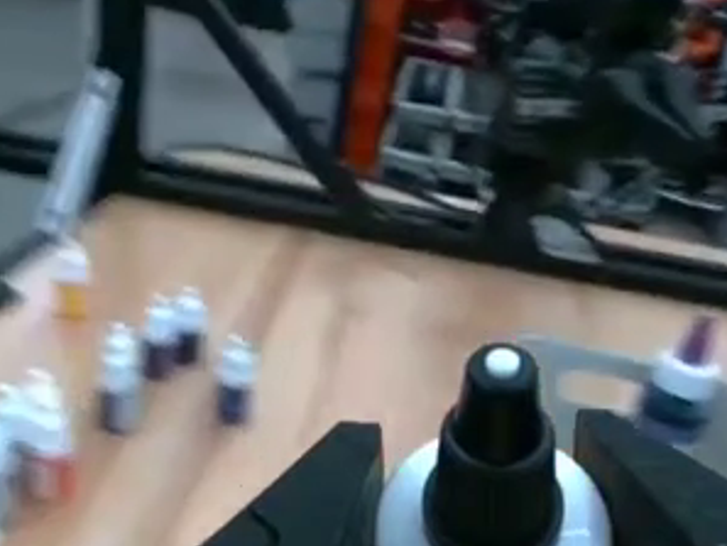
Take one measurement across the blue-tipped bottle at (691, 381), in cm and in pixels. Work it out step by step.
Real size ≈ 3.0 cm
Opposite edges: (653, 366), (714, 391)
Size in the image = √((714 - 653)² + (391 - 366)²) = 66 px
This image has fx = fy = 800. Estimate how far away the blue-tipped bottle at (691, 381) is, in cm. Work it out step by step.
Distance = focal length · real size / size in the image = 800 · 3.0 / 66 = 36.4 cm
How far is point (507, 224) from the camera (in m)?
0.722
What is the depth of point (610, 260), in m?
0.732
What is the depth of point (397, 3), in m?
2.329
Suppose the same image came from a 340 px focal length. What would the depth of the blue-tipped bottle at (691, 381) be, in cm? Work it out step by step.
Distance = focal length · real size / size in the image = 340 · 3.0 / 66 = 15.5 cm
